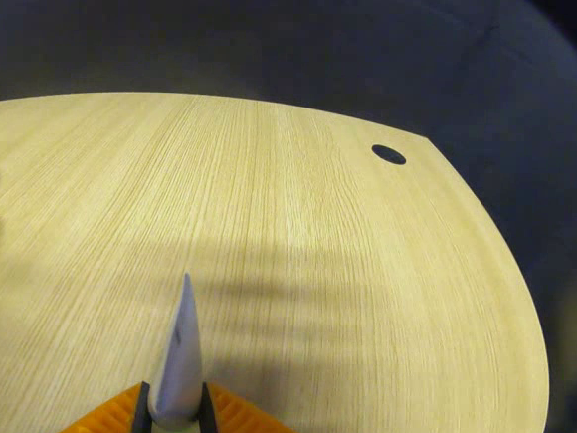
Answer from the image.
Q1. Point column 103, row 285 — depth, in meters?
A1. 0.193

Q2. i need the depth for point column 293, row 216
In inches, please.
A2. 11.8

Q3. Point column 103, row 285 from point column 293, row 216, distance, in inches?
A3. 7.1

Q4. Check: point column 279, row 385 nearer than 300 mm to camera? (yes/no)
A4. Yes.

